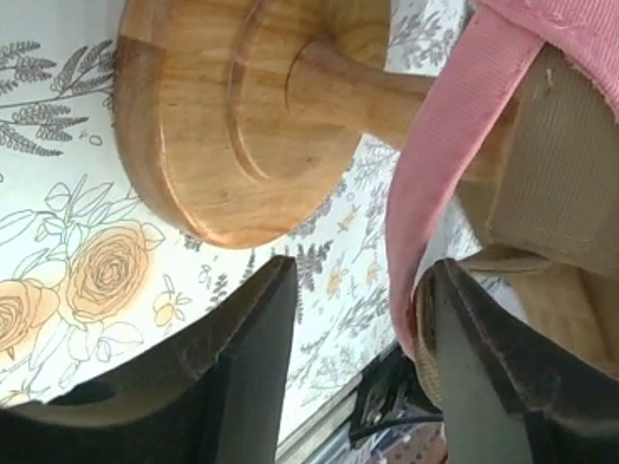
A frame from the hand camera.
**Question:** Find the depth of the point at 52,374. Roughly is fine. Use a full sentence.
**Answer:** From where the picture was taken, the point at 52,374 is about 0.25 metres away.

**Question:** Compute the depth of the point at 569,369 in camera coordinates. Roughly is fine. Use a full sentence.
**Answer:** The depth of the point at 569,369 is 0.08 metres.

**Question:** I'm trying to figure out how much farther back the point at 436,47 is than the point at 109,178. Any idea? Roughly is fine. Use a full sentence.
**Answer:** The point at 436,47 sits deeper in the scene than the point at 109,178, by 0.19 metres.

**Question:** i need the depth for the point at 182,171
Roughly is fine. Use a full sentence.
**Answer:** The range from the camera to the point at 182,171 is 0.23 metres.

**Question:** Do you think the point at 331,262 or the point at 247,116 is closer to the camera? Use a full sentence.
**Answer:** Between the point at 331,262 and the point at 247,116, the lens is nearest to the point at 247,116.

